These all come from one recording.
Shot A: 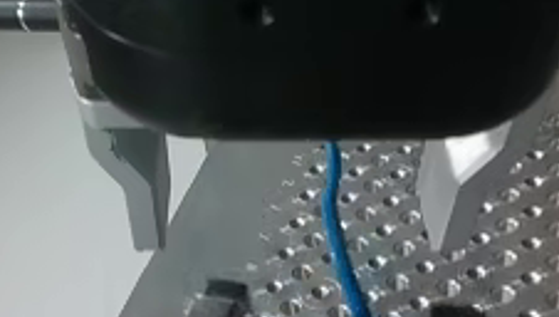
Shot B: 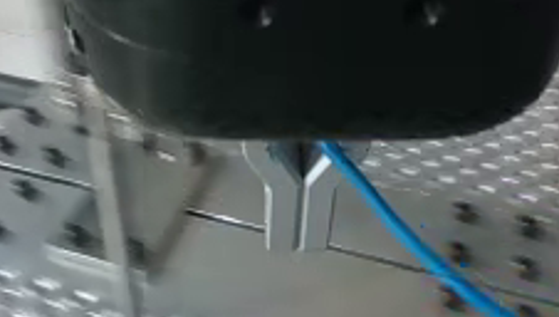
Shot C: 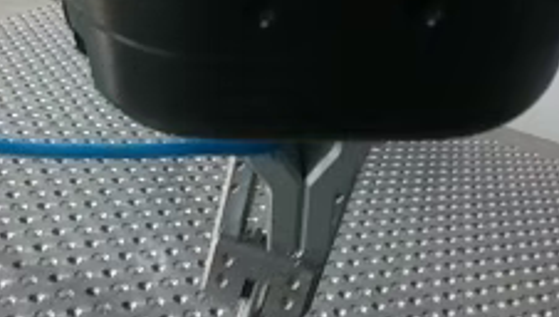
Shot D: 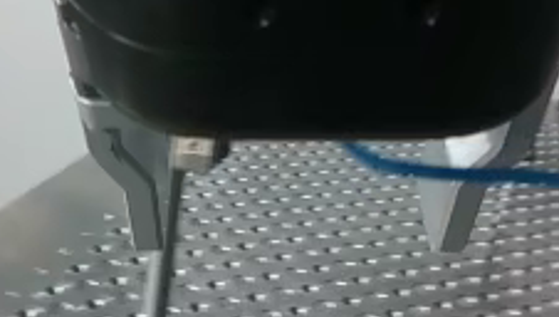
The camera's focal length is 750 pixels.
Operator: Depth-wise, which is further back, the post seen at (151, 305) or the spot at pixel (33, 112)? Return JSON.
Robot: {"result": "spot at pixel (33, 112)"}
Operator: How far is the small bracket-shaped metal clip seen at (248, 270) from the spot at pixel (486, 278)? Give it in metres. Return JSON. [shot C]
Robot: {"result_m": 0.3}
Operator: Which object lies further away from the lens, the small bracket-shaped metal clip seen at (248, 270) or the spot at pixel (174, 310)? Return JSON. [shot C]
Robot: {"result": "spot at pixel (174, 310)"}
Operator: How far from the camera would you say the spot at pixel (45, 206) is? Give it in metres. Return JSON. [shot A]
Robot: {"result_m": 1.5}
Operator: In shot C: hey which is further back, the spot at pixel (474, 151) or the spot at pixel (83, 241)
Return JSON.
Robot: {"result": "spot at pixel (474, 151)"}
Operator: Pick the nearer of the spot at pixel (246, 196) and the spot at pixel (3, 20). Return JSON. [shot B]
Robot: {"result": "spot at pixel (246, 196)"}
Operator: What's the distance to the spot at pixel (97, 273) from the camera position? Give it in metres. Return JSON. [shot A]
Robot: {"result_m": 1.3}
